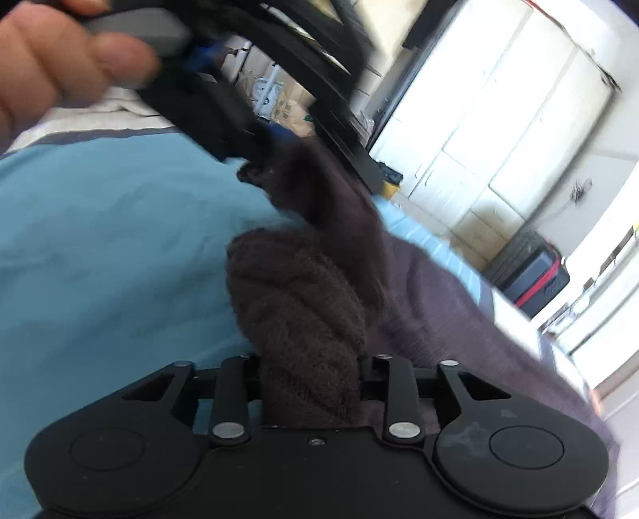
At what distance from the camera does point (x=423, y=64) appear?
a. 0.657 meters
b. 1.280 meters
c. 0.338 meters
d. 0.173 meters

b. 1.280 meters

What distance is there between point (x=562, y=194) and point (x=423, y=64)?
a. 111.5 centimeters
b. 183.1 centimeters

a. 111.5 centimeters

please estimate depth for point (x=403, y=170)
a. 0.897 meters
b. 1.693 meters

b. 1.693 meters

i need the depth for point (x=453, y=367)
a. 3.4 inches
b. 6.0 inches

a. 3.4 inches

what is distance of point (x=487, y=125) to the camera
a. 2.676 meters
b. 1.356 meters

b. 1.356 meters

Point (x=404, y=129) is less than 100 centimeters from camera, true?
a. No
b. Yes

a. No

